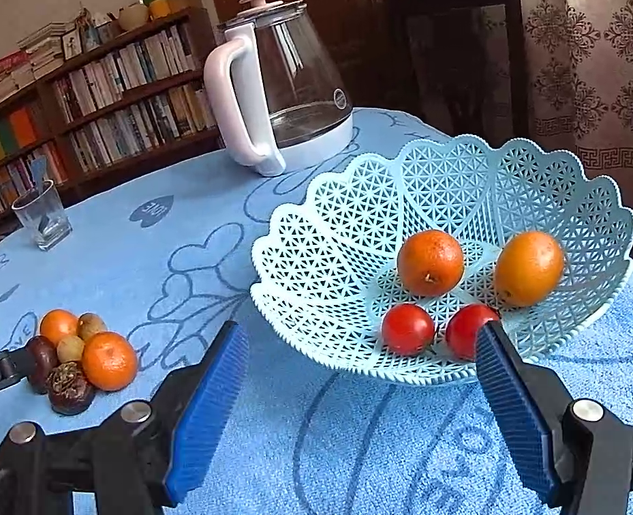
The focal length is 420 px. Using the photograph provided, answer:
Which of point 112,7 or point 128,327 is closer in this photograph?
point 128,327

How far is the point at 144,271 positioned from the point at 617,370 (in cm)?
37.3

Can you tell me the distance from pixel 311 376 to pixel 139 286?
202 millimetres

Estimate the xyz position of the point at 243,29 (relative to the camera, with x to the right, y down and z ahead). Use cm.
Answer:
(-8.2, -23.8, 39.3)

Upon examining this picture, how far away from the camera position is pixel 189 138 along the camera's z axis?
1697 mm

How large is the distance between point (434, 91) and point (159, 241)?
97.1cm

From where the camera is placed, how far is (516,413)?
3.16 inches

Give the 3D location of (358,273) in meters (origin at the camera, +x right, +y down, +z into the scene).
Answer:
(0.028, 0.011, 0.282)

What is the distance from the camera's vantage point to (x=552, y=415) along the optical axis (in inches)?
2.79

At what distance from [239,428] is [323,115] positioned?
0.355 m

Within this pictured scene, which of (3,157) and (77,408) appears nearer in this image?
(77,408)

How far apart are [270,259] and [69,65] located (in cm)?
182.7

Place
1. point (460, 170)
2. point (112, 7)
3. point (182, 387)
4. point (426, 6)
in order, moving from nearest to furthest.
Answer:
point (182, 387)
point (460, 170)
point (426, 6)
point (112, 7)

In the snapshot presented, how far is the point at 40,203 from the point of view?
47.5cm

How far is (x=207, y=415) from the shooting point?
9.0 cm

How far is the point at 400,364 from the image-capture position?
208mm

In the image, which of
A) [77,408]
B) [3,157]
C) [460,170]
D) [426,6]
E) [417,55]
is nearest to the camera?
[77,408]

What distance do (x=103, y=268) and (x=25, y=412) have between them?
18.2 centimetres

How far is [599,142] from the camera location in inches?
28.74

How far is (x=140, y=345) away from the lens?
286 mm

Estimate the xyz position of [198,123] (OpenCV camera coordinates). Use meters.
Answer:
(-0.517, -0.563, 1.694)

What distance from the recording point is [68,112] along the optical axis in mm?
1628
